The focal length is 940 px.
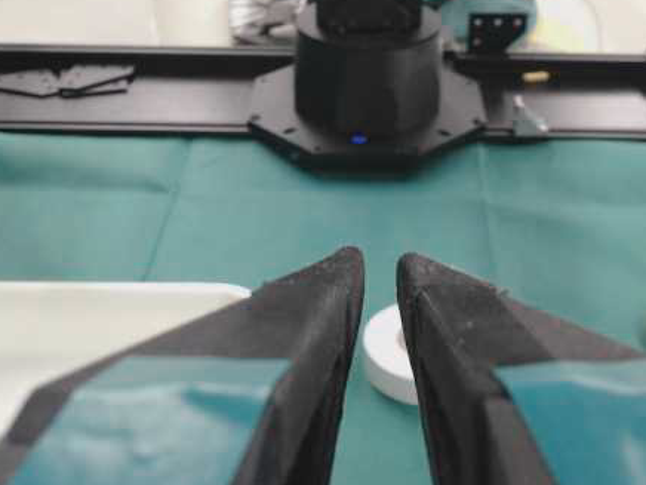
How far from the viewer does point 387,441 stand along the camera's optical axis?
52.0 cm

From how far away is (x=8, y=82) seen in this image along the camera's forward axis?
2.999 ft

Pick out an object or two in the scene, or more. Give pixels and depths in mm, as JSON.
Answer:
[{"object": "white roll", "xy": [385, 355], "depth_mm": 553}]

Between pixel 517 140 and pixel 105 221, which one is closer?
pixel 105 221

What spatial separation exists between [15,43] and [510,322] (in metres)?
0.936

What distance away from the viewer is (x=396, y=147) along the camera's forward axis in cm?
77.5

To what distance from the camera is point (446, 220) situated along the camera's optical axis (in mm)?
717

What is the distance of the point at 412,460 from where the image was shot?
0.508 metres

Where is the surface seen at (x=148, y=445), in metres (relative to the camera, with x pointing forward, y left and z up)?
(0.082, 0.015, -0.018)

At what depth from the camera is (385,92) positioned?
2.527 ft

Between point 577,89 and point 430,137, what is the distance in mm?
208

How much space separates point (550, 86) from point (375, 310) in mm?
400

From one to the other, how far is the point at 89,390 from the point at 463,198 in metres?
0.670

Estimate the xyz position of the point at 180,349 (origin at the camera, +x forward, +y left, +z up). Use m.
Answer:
(0.108, 0.016, -0.012)

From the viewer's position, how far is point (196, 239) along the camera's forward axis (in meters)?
0.694

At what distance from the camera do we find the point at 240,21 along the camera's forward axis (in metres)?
2.100

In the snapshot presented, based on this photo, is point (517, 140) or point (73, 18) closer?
point (517, 140)

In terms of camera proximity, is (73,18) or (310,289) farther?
(73,18)
